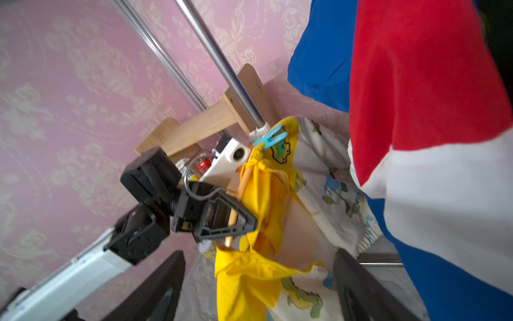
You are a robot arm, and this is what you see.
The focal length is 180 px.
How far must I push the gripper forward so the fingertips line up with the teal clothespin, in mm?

193

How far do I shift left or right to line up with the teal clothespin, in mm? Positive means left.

-20

